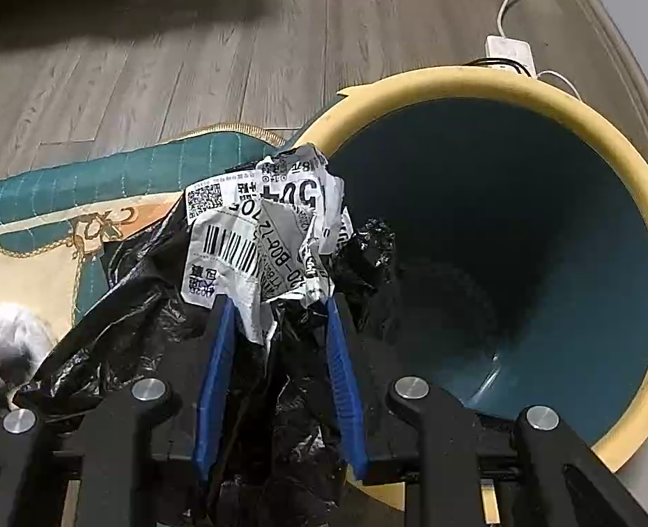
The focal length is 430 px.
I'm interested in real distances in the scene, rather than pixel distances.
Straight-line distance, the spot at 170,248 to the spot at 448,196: 0.265 metres.
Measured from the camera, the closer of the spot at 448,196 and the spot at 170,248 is the spot at 170,248.
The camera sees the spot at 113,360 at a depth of 0.123 metres.
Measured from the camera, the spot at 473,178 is 0.318 metres away.
